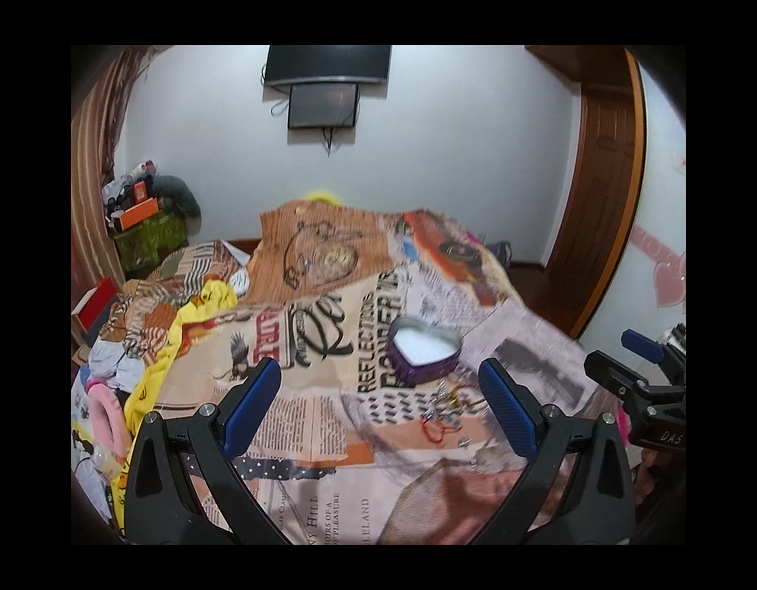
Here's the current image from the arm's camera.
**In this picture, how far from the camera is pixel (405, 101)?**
Judging by eye, pixel (405, 101) is 109.9 cm from the camera.

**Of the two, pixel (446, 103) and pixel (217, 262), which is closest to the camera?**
Depth-wise, of pixel (446, 103) and pixel (217, 262), the nearer is pixel (217, 262).

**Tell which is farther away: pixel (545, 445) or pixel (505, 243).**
Between pixel (505, 243) and pixel (545, 445), the one that lies farther from the camera is pixel (505, 243).

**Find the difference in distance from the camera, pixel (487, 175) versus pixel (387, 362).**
The distance from the camera to pixel (487, 175) exceeds that to pixel (387, 362) by 115.4 cm.

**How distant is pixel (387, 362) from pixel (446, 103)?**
The Euclidean distance from pixel (446, 103) to pixel (387, 362) measures 160.9 cm.

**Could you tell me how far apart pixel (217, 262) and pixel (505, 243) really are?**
Between pixel (217, 262) and pixel (505, 243), the distance is 182.2 cm.

